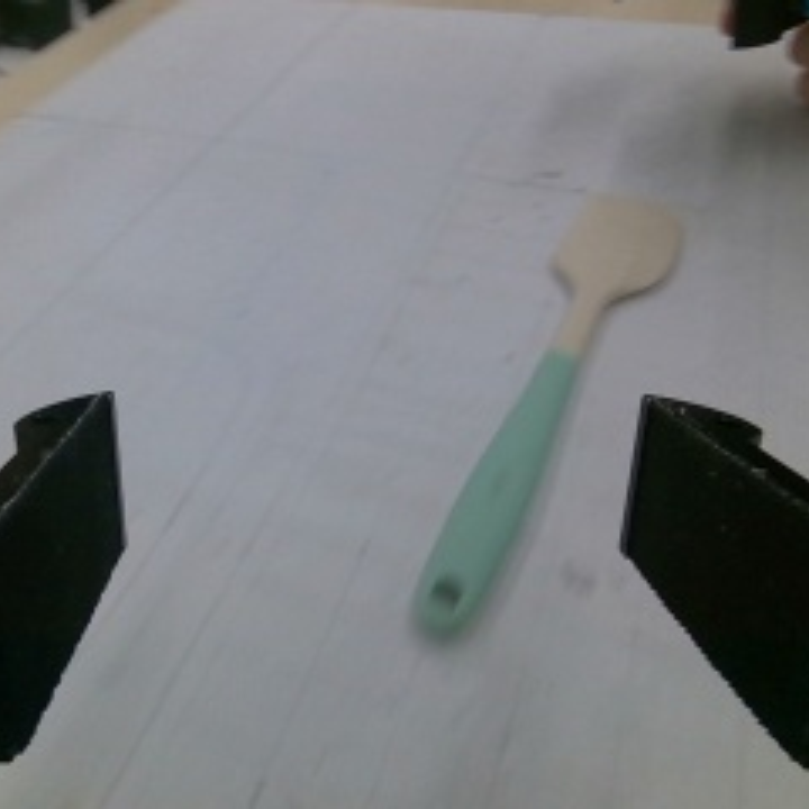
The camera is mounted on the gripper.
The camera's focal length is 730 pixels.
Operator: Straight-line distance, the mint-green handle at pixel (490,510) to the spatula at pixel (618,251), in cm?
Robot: 14.6cm.
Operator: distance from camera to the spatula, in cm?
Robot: 29.3cm.
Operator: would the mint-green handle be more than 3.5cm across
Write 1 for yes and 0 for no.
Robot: 0
